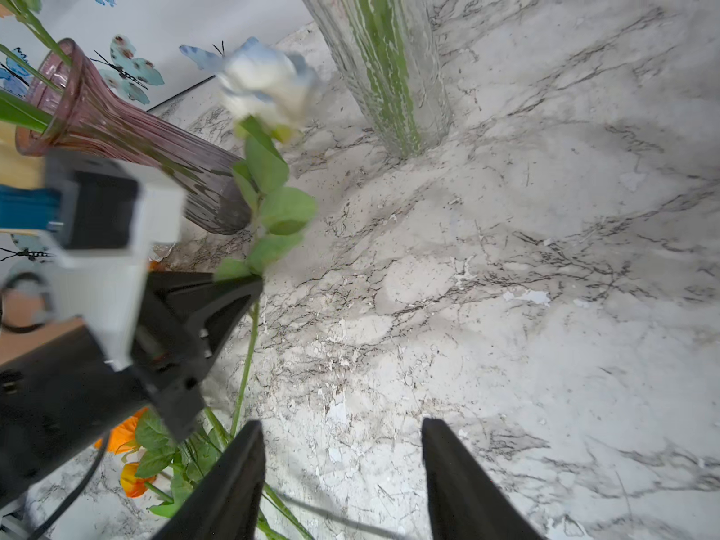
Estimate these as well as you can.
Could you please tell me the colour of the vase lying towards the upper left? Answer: The vase towards the upper left is a translucent pink.
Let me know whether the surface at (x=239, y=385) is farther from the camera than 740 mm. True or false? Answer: False
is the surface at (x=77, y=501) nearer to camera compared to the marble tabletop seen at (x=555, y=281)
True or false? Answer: False
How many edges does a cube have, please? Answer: Twelve edges.
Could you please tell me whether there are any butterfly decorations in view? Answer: Yes, there are.
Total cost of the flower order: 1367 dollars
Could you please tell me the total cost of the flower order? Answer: The total cost of the flower order is 1367 dollars.
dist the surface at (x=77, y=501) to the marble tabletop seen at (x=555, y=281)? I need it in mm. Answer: 705
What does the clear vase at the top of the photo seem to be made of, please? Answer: It seems to be made of clear glass.
